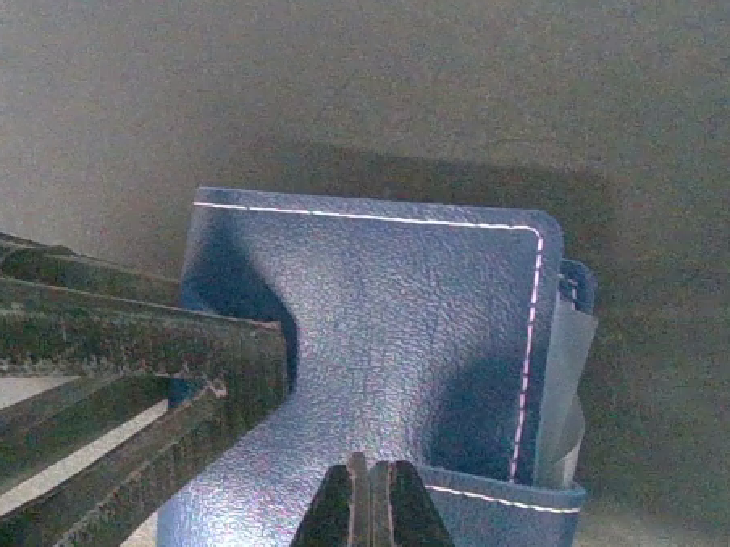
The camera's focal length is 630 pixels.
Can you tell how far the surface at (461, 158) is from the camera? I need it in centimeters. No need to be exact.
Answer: Estimated at 13 centimeters.
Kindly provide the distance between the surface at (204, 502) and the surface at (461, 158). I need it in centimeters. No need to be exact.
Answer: approx 8 centimeters
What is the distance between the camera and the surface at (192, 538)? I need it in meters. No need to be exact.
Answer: I'd estimate 0.13 meters.
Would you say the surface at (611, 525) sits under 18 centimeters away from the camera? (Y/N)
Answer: Y
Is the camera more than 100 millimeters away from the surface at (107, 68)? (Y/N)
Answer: Y
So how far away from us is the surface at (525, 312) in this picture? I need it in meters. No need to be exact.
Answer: Roughly 0.10 meters.
